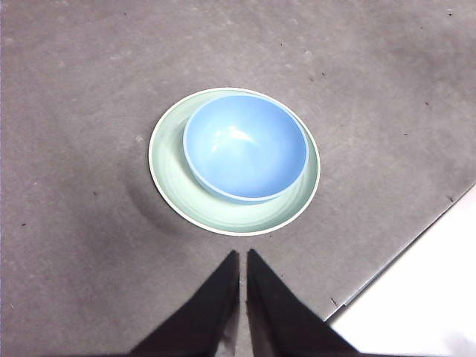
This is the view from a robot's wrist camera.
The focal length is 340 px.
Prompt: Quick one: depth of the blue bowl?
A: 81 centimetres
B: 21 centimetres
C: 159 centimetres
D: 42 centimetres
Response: D

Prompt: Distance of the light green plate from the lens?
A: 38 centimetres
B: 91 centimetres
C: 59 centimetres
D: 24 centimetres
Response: A

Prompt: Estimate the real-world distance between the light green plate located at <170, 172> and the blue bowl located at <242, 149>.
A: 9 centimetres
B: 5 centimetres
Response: A

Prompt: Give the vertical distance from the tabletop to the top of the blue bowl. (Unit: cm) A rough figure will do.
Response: 5 centimetres

